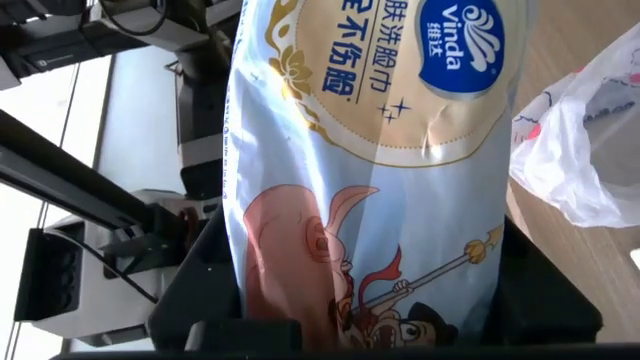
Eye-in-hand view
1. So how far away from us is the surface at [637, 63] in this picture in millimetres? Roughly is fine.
Maybe 419 millimetres.
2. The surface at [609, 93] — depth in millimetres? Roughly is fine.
431 millimetres from the camera.
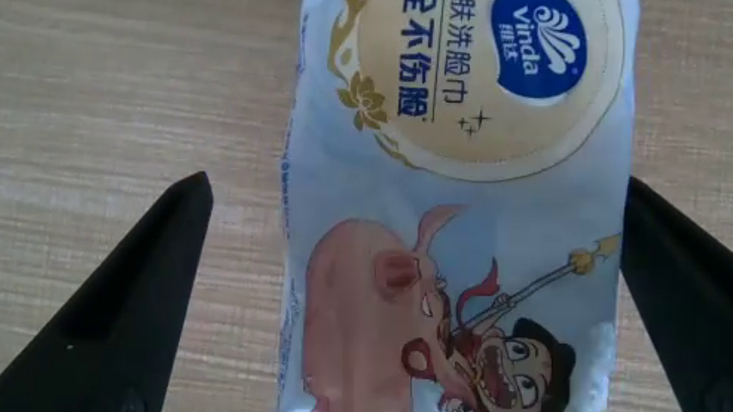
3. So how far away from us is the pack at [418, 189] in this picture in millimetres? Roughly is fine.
Maybe 93 millimetres.
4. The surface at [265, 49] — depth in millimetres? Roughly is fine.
209 millimetres from the camera.
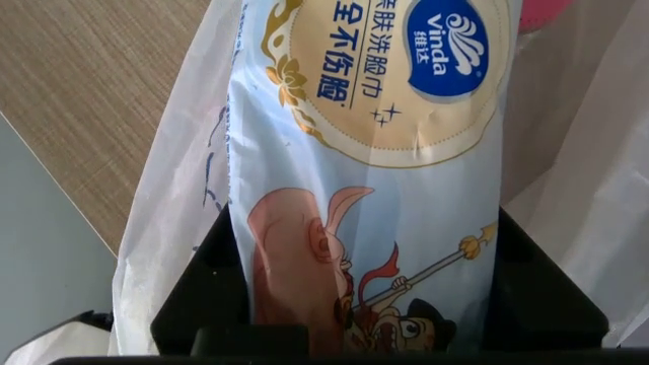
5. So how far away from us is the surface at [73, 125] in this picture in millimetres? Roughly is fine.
Maybe 186 millimetres.
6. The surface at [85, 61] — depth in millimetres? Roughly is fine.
193 millimetres from the camera.
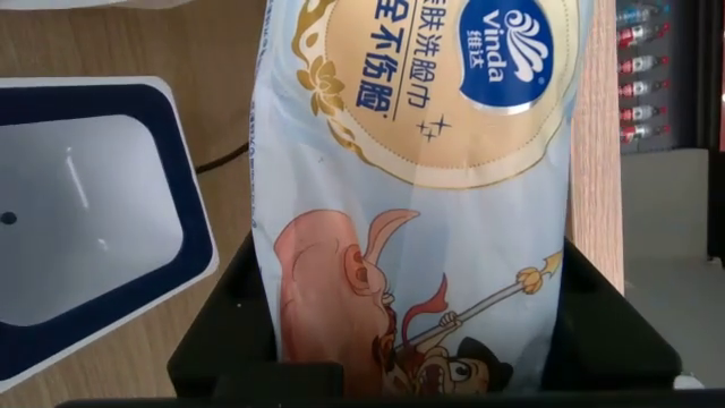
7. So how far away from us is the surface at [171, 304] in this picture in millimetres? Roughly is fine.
Maybe 232 millimetres.
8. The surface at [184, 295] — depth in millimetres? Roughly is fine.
240 millimetres from the camera.
